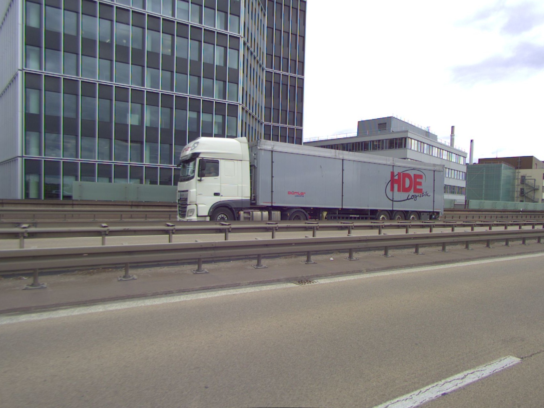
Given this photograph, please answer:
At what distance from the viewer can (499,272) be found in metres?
7.39

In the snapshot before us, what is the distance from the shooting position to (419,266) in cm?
796

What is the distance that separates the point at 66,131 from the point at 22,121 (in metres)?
3.80

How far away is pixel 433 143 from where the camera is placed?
2736 inches

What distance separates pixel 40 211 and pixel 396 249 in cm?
1716

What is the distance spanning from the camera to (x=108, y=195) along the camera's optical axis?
19948 mm

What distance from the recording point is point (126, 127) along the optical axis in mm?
38830

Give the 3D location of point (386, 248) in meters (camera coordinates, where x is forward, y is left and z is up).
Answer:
(9.93, -3.45, -1.27)

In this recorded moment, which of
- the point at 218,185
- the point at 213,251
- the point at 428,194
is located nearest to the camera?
the point at 213,251

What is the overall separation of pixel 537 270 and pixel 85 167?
4051 centimetres

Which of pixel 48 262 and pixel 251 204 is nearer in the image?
pixel 48 262

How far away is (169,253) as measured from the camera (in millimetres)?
6116

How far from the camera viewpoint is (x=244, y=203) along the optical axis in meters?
15.3

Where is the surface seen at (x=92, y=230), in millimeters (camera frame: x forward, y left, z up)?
(7219, 3775, -542)

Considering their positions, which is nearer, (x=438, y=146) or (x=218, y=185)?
(x=218, y=185)

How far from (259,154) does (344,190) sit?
5258 mm

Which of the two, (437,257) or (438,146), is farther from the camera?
(438,146)

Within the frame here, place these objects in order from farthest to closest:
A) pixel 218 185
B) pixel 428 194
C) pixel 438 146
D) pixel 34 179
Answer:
pixel 438 146, pixel 34 179, pixel 428 194, pixel 218 185

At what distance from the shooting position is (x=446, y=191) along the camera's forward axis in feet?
71.6

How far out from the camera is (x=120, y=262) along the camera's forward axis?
6.00 metres

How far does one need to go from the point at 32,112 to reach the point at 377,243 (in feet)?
128

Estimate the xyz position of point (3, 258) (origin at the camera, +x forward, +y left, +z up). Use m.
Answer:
(4.97, 3.87, -0.76)

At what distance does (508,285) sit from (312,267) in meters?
3.76
